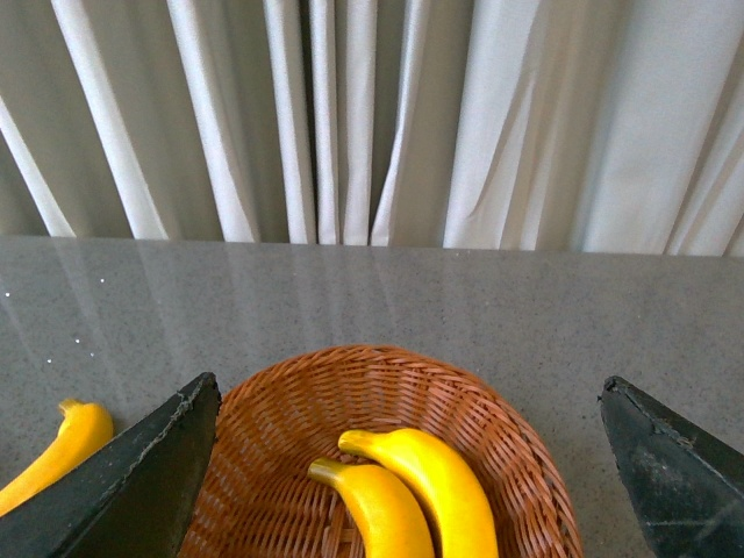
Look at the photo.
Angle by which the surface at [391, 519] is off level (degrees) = 10
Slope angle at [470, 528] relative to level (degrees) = 3
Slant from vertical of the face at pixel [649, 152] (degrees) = 4
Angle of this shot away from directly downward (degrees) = 57
